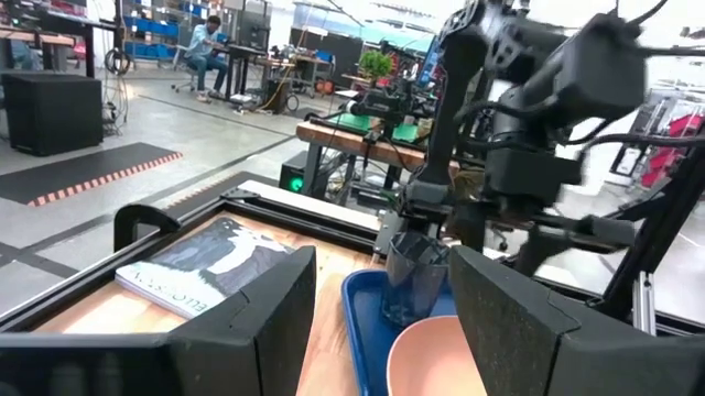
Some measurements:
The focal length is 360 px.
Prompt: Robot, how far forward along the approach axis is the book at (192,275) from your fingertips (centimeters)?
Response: 31.6cm along the approach axis.

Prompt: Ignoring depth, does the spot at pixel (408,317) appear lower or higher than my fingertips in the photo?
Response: In the photo, the spot at pixel (408,317) appears lower than the fingertips.

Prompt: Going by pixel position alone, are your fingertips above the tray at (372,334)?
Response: Yes.

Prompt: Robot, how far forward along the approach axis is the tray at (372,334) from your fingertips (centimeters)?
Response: 27.4cm along the approach axis.

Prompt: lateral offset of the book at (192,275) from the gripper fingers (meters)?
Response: Just about 0.229m left.

